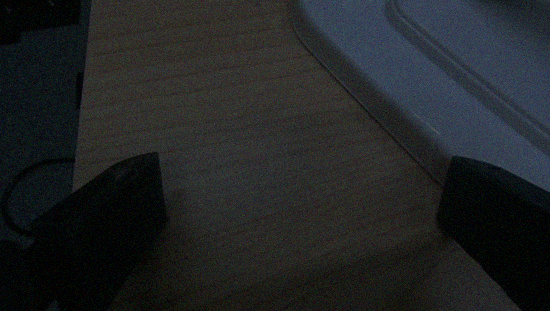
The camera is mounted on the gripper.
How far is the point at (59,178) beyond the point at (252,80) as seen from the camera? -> 67.7 centimetres
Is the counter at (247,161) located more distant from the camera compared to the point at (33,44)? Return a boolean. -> false
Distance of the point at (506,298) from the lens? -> 8.9 centimetres
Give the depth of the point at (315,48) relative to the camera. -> 12.7 centimetres
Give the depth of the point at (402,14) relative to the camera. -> 13.0 centimetres
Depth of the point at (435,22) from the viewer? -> 13.0 centimetres
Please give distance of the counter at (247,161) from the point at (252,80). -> 3.9 centimetres
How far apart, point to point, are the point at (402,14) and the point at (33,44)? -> 133.2 centimetres
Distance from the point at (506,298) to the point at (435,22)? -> 11.5 centimetres
